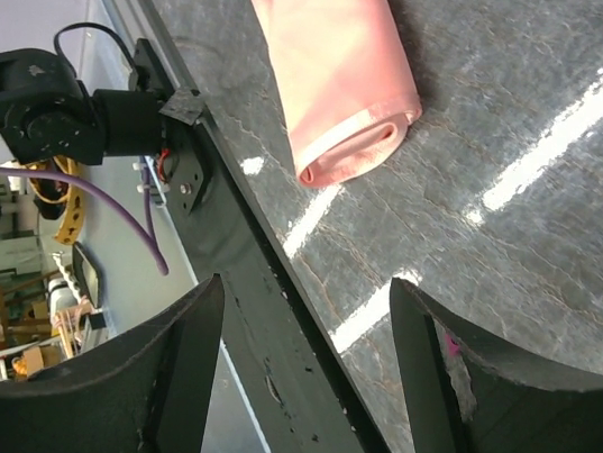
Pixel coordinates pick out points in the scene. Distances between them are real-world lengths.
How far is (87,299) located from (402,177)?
738 millimetres

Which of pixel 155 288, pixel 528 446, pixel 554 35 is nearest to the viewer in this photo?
pixel 528 446

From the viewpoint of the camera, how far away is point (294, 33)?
0.804ft

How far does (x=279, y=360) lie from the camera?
340mm

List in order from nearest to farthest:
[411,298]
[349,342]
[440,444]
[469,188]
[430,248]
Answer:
1. [440,444]
2. [411,298]
3. [469,188]
4. [430,248]
5. [349,342]

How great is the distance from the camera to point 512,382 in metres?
0.064

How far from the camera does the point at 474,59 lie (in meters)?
0.187

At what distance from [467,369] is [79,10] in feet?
2.419

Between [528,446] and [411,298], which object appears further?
[411,298]

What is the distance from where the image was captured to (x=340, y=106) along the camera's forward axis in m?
0.214

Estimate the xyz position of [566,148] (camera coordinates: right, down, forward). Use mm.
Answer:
(101, -29, 163)

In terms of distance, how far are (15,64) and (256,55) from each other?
0.198 m

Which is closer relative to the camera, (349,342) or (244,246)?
(349,342)

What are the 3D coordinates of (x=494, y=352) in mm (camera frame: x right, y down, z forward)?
(38, 25, 84)

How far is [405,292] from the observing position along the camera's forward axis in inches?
5.08

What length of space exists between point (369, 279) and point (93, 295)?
66.0 centimetres

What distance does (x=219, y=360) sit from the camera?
427 millimetres

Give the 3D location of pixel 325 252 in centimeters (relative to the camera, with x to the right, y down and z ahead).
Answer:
(1.5, 1.7, 28.4)

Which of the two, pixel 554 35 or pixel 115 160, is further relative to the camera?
pixel 115 160

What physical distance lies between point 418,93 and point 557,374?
0.554 ft

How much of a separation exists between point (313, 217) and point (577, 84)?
16.7 cm

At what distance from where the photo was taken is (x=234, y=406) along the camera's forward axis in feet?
1.360

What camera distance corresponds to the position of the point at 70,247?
87.8 cm
